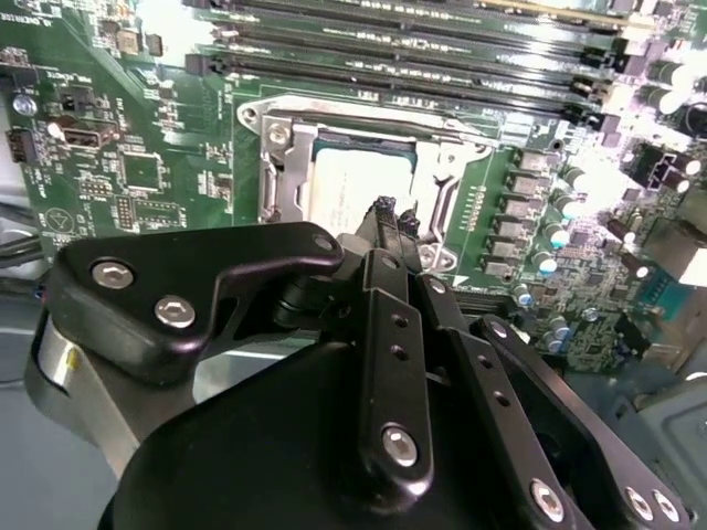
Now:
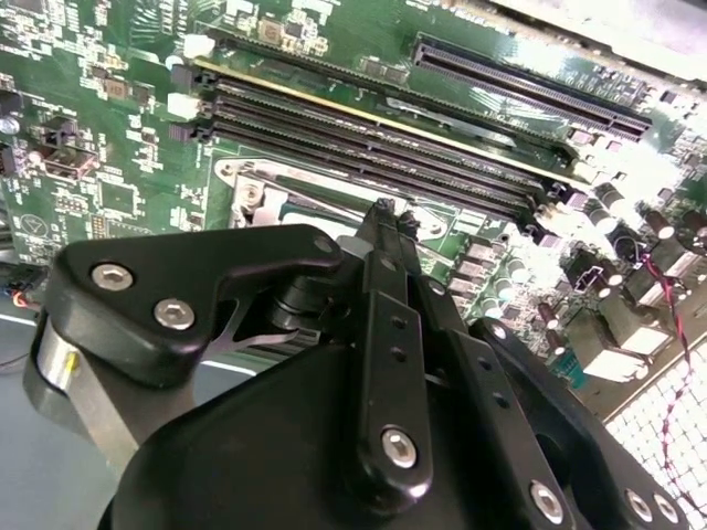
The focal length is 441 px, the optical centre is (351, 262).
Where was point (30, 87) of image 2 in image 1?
[43, 59]
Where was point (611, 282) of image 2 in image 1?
[688, 171]
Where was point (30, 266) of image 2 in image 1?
hidden
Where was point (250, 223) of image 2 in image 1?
[281, 171]
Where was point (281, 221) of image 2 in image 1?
[313, 162]
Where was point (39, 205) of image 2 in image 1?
[63, 195]
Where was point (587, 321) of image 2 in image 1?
[666, 234]
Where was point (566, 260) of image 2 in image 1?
[629, 162]
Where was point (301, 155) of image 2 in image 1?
[325, 79]
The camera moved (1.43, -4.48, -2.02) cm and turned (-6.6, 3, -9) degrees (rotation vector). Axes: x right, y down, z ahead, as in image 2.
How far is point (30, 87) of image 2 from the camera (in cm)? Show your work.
Same point in image 1: (43, 59)
Lens distortion: small
Without the rotation = (43, 59) rotated by (6.6, -3, 9) degrees = (28, -70)
Disparity in y = -70 − 87 = -157 px
Pixels from centre = -70 − 262 = -332 px
Depth = (focal length × move down − pixels from centre × move ahead) ÷ disparity = (441 × (-4.48) − (-332) × (-2.02)) ÷ (-157) = (-1975.68 − 670.64) ÷ (-157) = -2646.32 ÷ (-157) = 16.9 cm
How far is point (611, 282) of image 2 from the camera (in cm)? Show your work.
Same point in image 1: (688, 171)
Lens distortion: small
Without the rotation = (688, 171) rotated by (6.6, -3, 9) degrees = (674, 173)
Disparity in y = 173 − 282 = -109 px
Pixels from centre = 173 − 262 = -89 px
Depth = (focal length × move down − pixels from centre × move ahead) ÷ disparity = (441 × (-4.48) − (-89) × (-2.02)) ÷ (-109) = (-1975.68 − 179.78) ÷ (-109) = -2155.46 ÷ (-109) = 19.8 cm
